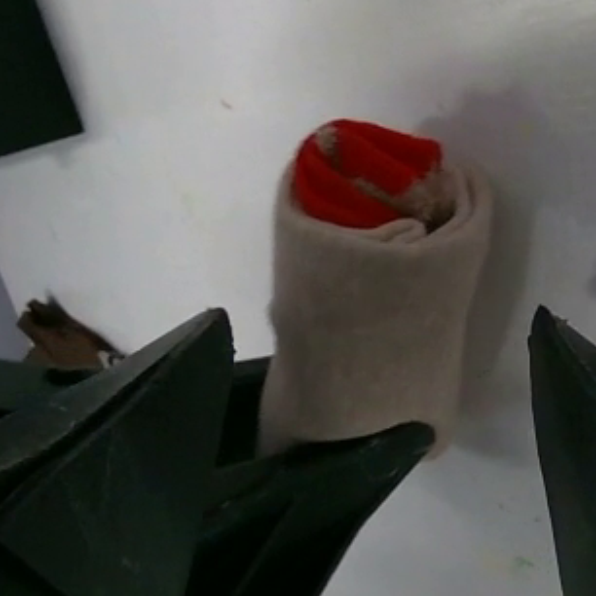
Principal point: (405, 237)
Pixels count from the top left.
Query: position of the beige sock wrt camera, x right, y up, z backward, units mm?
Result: (-7, -14, -149)
